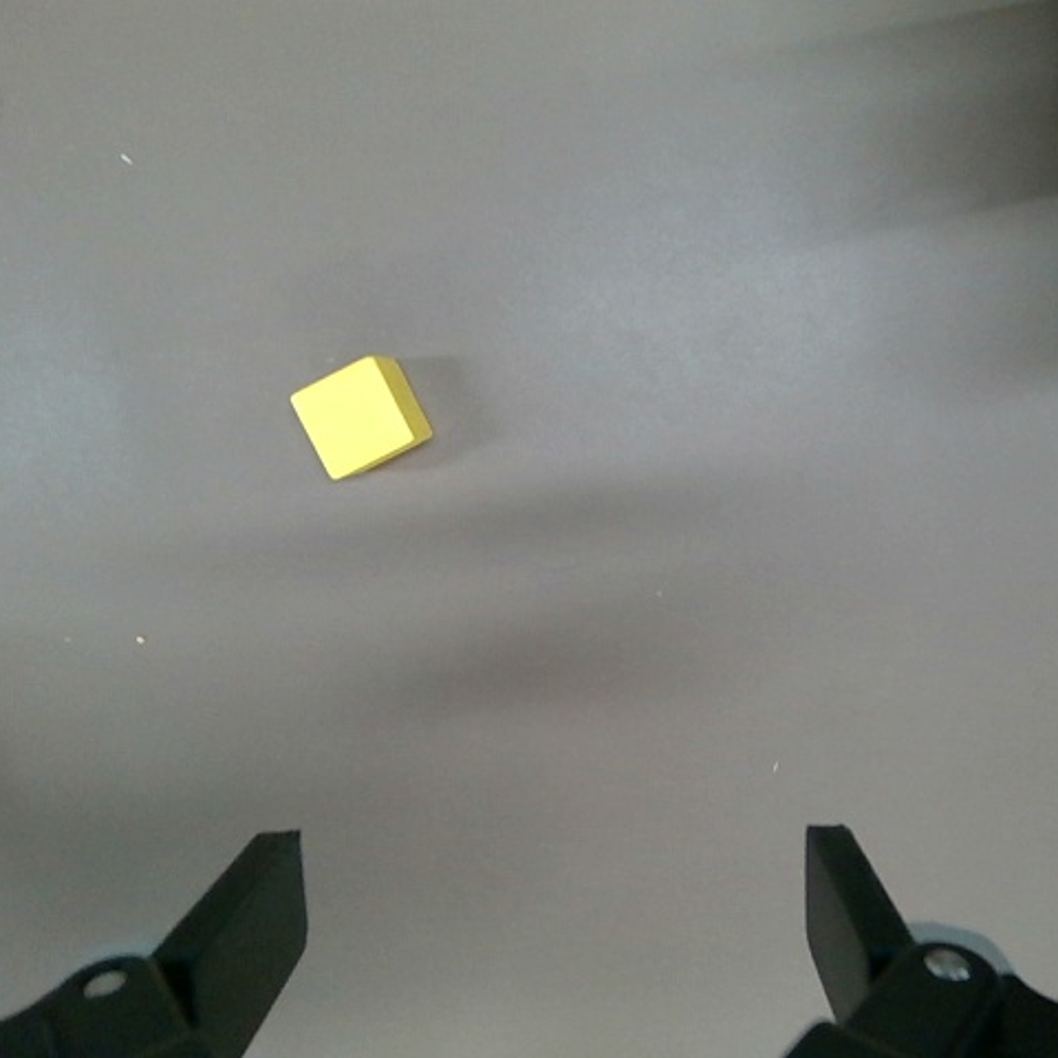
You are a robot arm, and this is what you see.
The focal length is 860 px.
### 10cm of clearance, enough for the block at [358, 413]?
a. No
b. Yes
b

